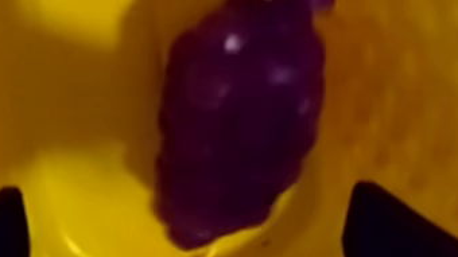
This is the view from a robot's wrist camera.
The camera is 22.2 cm above the work surface.
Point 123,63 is 0.0 cm above the work surface.
